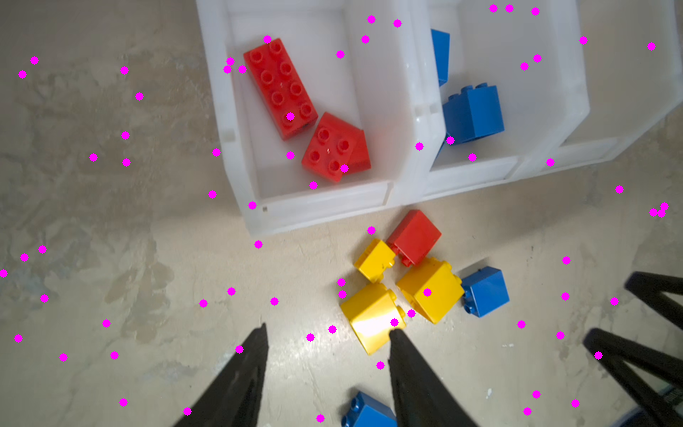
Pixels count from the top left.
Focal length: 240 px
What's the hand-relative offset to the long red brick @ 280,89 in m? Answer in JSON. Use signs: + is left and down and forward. {"left_m": 0.034, "down_m": -0.080, "forward_m": 0.142}
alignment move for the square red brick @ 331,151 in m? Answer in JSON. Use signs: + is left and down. {"left_m": -0.004, "down_m": -0.041}
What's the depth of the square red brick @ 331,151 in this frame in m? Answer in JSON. {"answer_m": 0.181}
